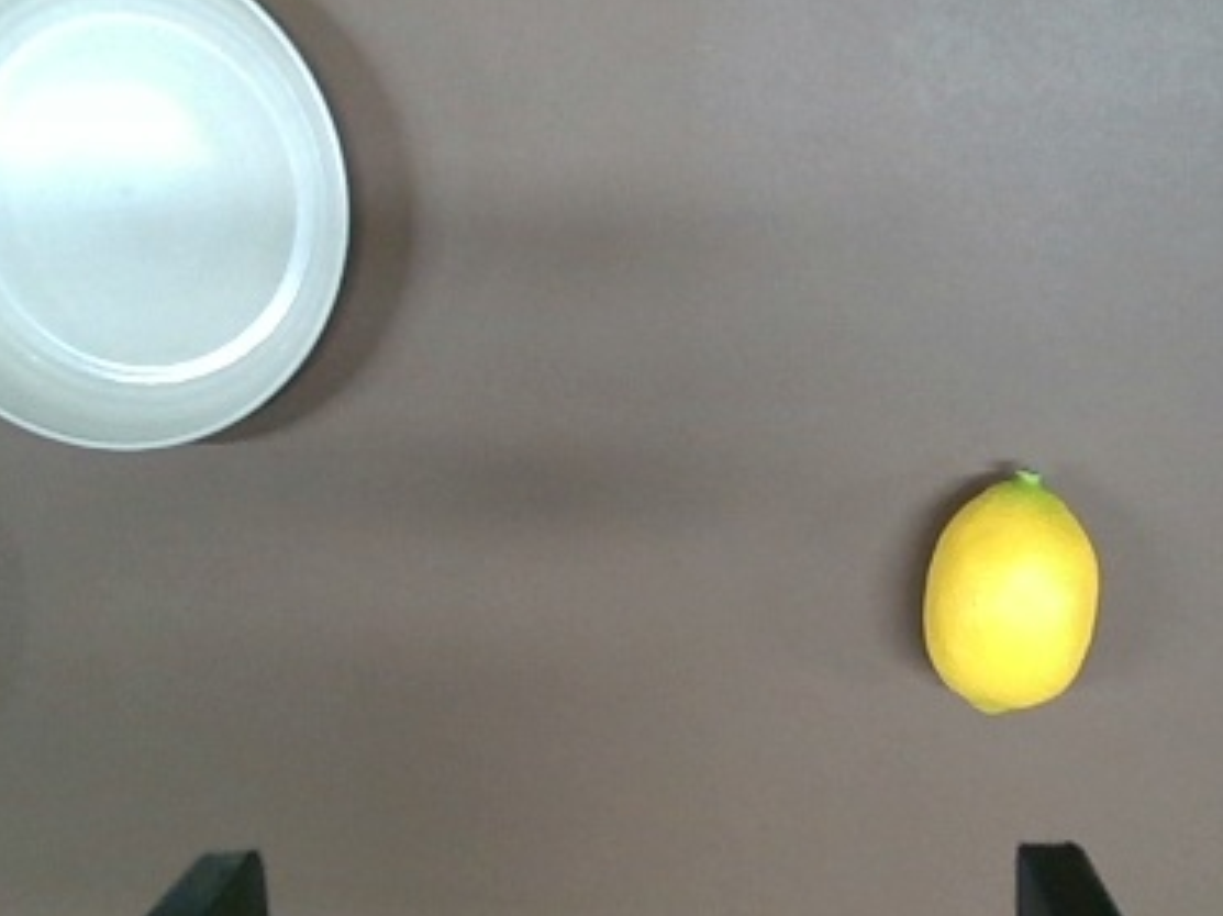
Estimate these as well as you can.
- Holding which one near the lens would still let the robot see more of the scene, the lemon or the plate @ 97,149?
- the lemon
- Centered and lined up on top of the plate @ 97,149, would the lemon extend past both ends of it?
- no
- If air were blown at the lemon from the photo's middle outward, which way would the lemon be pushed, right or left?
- right
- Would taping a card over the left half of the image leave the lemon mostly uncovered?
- yes
